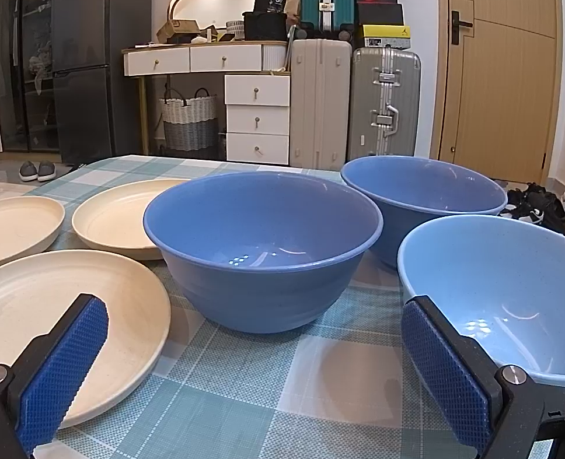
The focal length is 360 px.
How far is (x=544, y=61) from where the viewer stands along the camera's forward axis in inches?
68.70

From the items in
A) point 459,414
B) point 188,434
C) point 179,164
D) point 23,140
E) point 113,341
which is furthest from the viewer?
point 23,140

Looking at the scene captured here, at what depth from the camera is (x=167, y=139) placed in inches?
79.25

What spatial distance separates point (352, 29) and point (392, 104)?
44.5cm

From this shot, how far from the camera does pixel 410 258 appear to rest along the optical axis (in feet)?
0.70

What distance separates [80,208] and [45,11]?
2.53m

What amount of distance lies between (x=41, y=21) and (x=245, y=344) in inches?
110.20

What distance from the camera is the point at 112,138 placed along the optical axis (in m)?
1.99

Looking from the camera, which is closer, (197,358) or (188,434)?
(188,434)

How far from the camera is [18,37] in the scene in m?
1.91

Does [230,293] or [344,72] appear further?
[344,72]

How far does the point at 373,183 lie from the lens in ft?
1.27

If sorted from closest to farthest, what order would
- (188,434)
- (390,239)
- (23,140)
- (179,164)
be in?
(188,434) → (390,239) → (179,164) → (23,140)

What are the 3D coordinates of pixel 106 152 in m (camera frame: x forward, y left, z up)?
(2.060, 1.128, 0.483)

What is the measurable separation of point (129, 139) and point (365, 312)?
2.21 meters

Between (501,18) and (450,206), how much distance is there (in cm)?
227.7

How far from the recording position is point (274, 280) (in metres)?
0.19

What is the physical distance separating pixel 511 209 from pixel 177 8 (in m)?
2.32

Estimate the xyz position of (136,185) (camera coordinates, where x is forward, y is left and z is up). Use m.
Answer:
(0.456, 0.198, 0.059)

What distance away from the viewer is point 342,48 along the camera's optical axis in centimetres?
156.7

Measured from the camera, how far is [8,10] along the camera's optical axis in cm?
180.5

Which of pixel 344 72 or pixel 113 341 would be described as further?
pixel 344 72

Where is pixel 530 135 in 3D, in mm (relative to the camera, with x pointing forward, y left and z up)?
(1989, -1749, 605)
